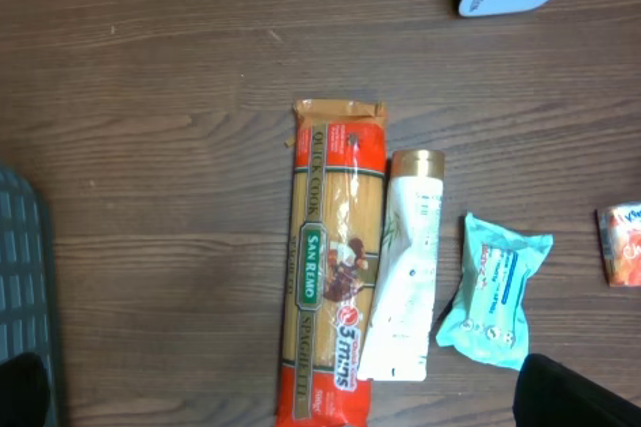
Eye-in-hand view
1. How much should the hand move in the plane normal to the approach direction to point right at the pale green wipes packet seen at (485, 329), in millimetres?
190 to the right and 188 down
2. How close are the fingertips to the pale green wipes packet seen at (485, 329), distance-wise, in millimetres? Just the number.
361
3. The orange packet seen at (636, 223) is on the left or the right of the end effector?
right
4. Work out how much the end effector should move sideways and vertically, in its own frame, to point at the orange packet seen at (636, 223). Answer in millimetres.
329 to the right and 103 down
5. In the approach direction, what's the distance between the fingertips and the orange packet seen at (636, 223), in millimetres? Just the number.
286
